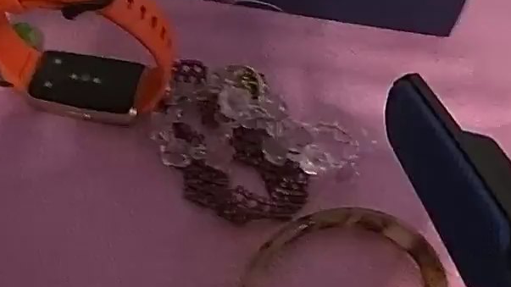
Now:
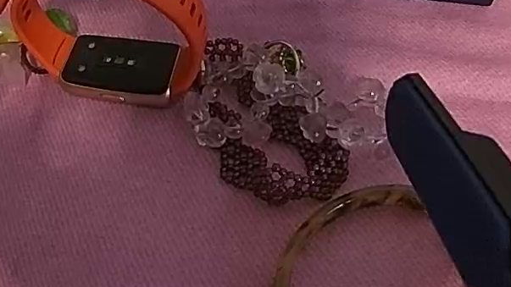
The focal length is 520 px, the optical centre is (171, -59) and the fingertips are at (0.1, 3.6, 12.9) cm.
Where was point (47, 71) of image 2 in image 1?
[13, 85]
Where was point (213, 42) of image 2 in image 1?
[178, 64]
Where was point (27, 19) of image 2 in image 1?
out of view
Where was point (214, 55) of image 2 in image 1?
[179, 76]
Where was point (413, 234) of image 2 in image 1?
[371, 255]
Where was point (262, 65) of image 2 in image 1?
[227, 89]
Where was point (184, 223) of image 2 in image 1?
[148, 238]
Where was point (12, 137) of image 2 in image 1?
out of view
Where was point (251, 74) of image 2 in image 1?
[216, 97]
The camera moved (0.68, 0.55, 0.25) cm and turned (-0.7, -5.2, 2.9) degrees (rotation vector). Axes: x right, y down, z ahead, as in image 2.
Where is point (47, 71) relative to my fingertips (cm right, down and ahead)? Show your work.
Match in image 1: (13, 85)
Lens distortion: too large to triangulate
Estimated depth ≈ 18.4 cm
Right of the camera ≈ -4.6 cm
Down from the camera ≈ 4.8 cm
From the fingertips = (right, down, depth) - fingertips = (-4.6, 4.8, 18.4) - (0.1, 3.6, 12.9) = (-4.7, 1.2, 5.5) cm
If I closed now, would that point be between the fingertips? no
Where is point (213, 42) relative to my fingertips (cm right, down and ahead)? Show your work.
Match in image 1: (178, 64)
Lens distortion: small
Corrected for the turn = (178, 64) rotated by (0.7, 5.2, -2.9) degrees = (231, 56)
Disparity in x = 231 - 213 = 18 px
Pixels from centre = 231 - 171 = 60 px
Depth = (focal length × move right - pixels from centre × move ahead) / disparity = (520 × 0.68 - 60 × 0.25) / 18 = (353.6 - 15) / 18 = 338.6 / 18 = 18.8 cm
Right of the camera = (x - centre x) × depth / focal length = (213 - 171) × 18.8 / 520 = 1.5 cm
Down from the camera = (y - centre y) × depth / focal length = (42 - (-59)) × 18.8 / 520 = 3.7 cm
From the fingertips = (right, down, depth) - fingertips = (1.5, 3.7, 18.8) - (0.1, 3.6, 12.9) = (1.4, 0.1, 5.9) cm
If I closed now, would that point be between the fingertips? no
